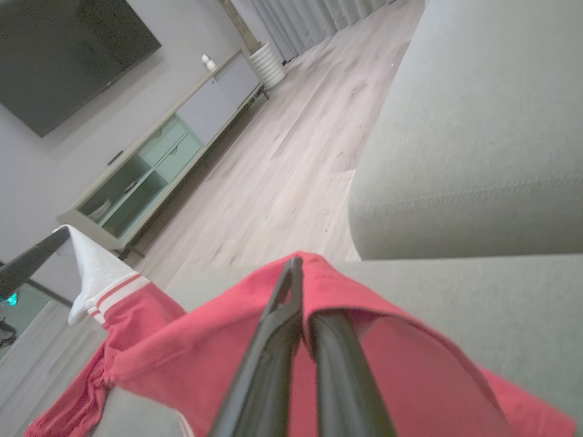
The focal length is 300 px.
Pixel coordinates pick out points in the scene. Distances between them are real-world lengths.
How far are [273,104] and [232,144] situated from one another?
561mm

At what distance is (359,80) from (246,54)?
5.182 ft

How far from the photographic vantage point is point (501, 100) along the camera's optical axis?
1.446 ft

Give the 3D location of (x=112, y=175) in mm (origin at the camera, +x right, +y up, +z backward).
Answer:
(-1135, 269, -1940)

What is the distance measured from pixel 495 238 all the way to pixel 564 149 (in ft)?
0.426

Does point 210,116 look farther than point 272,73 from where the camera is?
No

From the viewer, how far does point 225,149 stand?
2702 mm

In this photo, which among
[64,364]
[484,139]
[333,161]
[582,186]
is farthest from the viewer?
[64,364]

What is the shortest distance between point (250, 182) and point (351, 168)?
0.740 meters

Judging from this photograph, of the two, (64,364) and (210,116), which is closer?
(64,364)

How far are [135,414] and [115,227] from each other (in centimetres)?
182.8

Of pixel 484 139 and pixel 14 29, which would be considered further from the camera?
pixel 14 29

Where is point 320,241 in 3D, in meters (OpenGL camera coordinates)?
(0.103, -0.084, -1.059)

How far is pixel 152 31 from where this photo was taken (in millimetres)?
2619

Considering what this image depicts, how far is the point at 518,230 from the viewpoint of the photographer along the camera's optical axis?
37.2 centimetres

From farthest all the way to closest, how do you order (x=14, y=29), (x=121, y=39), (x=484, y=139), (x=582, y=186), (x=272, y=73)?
(x=272, y=73)
(x=121, y=39)
(x=14, y=29)
(x=484, y=139)
(x=582, y=186)

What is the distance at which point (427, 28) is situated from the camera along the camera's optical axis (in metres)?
0.842

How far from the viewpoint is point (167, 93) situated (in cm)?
266.0

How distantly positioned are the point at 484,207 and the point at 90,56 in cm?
266.1

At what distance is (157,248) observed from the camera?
1988mm

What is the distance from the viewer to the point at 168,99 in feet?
8.734

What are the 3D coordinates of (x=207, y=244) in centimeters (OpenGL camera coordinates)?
(-44.3, -13.7, -158.3)

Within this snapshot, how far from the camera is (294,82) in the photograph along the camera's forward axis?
2.944 m
